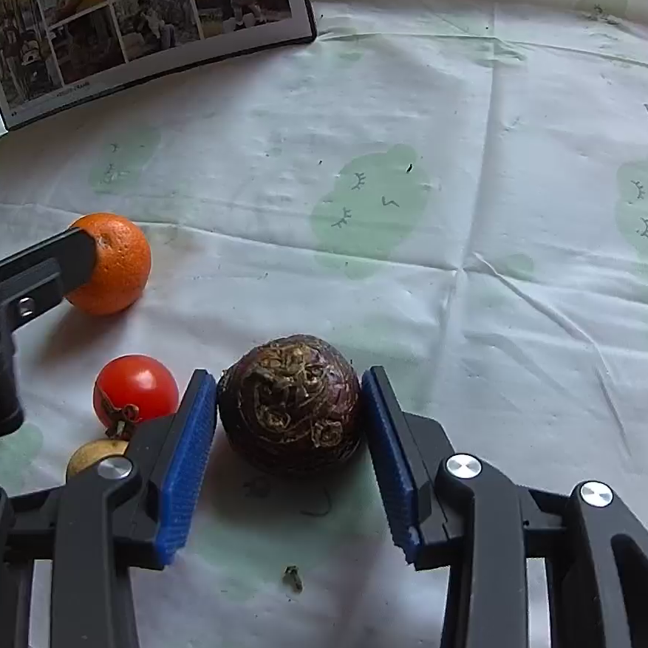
What's the actual width across the dark wrinkled fruit? Reply in plain English. -> It measures about 0.037 meters.
What's the depth to the dark wrinkled fruit? Reply in plain English. -> It's roughly 0.108 meters from the lens.
For the log: distance between the red tomato at x=136, y=386 and the counter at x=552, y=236? Reply in plain English. -> That's roughly 0.148 meters.
i need the depth for the red tomato
Reply in plain English. -> Approximately 0.123 meters.
